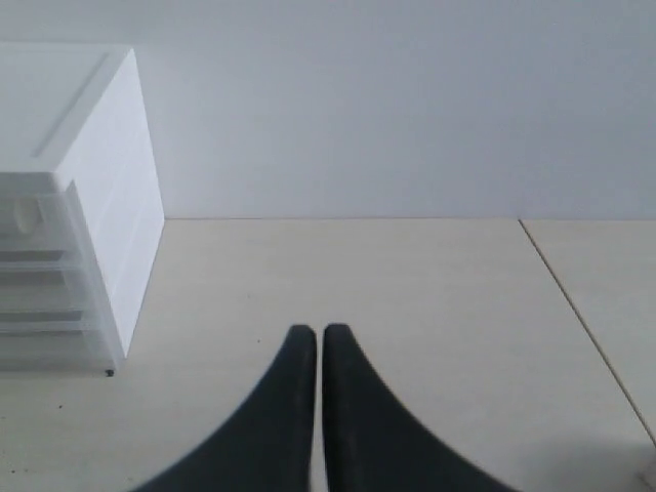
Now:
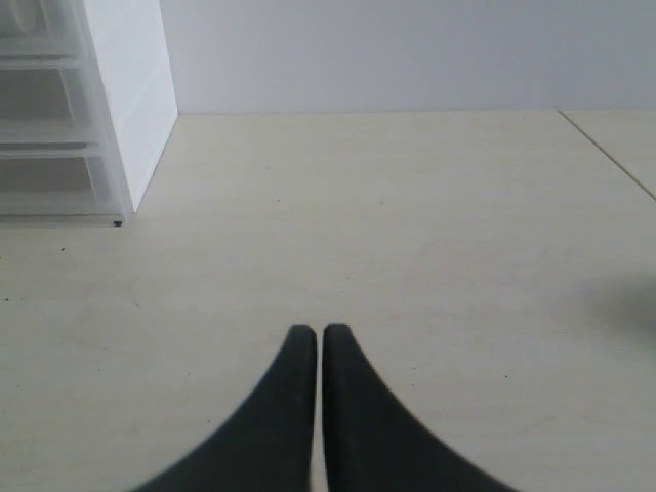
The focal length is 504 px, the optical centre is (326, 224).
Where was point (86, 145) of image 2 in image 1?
[82, 314]
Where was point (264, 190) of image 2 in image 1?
[246, 325]
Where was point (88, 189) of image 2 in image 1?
[83, 344]
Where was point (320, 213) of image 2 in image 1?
hidden
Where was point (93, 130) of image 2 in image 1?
[90, 306]
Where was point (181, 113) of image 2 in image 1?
[168, 218]
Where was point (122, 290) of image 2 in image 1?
[116, 460]
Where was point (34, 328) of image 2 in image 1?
out of view
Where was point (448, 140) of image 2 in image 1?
[417, 258]
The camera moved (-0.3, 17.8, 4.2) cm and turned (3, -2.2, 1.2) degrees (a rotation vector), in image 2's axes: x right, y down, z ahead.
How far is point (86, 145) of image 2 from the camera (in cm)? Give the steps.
Same point in image 1: (82, 314)
Lens distortion: small
Without the rotation = (82, 314) rotated by (-3, 2.2, -1.2) degrees = (105, 345)
Shift in y = 345 - 145 = 200 px
Pixels from centre = 345 - 224 = 121 px
Depth = (focal length × move down - pixels from centre × move ahead) / shift = (504 × 17.8 - 121 × 4.2) / 200 = (8971.2 - 508.2) / 200 = 8463 / 200 = 42.3 cm
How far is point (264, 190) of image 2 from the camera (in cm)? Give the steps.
Same point in image 1: (246, 325)
Lens distortion: small
Without the rotation = (246, 325) rotated by (-3, 2.2, -1.2) degrees = (267, 354)
Shift in y = 354 - 190 = 164 px
Pixels from centre = 354 - 224 = 130 px
Depth = (focal length × move down - pixels from centre × move ahead) / shift = (504 × 17.8 - 130 × 4.2) / 164 = (8971.2 - 546) / 164 = 8425.2 / 164 = 51.4 cm
